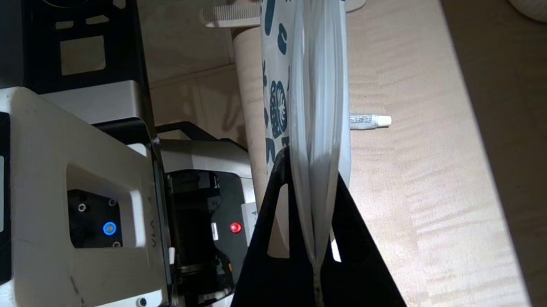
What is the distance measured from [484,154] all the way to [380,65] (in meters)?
0.12

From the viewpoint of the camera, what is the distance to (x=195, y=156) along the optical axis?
2.825ft

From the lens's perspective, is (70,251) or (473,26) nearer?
(70,251)

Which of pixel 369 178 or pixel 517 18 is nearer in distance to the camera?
pixel 369 178

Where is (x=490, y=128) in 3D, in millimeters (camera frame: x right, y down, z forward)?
(198, -23, 307)

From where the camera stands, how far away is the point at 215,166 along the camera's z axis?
2.786ft

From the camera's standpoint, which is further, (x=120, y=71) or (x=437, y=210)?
(x=120, y=71)

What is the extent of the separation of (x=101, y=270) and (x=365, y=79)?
0.922 feet

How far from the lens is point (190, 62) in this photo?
1.23 m

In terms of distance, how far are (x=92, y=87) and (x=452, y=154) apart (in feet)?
1.39

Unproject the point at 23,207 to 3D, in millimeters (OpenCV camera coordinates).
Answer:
(-137, 30, 185)

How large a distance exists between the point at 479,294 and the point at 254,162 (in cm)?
22.4

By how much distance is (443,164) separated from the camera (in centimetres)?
30.1

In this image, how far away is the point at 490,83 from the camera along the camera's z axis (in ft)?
1.04

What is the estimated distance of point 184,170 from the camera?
0.85m

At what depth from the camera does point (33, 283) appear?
0.592ft

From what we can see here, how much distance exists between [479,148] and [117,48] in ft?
1.47

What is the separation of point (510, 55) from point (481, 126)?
0.257 ft

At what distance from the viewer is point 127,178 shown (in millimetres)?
351

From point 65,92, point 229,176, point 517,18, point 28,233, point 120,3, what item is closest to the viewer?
point 28,233

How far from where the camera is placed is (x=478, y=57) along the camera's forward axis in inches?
12.75

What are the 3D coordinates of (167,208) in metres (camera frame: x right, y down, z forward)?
(-0.148, 0.077, 0.473)

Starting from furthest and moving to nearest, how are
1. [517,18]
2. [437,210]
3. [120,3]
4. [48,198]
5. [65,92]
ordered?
[120,3] > [65,92] > [517,18] > [437,210] > [48,198]
